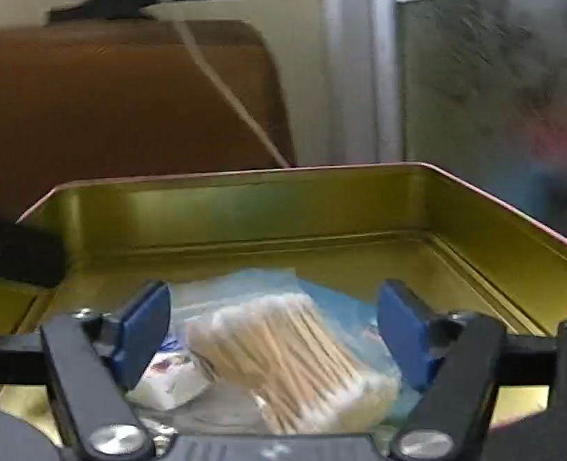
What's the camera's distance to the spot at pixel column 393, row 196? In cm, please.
43.5 cm
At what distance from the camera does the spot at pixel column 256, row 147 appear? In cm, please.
55.6 cm
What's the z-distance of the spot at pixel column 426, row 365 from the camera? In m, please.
0.095 m
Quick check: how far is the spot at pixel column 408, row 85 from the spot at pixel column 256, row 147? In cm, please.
19.4 cm
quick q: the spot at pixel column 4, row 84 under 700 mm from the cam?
yes
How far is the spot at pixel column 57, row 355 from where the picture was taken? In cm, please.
7.8 cm
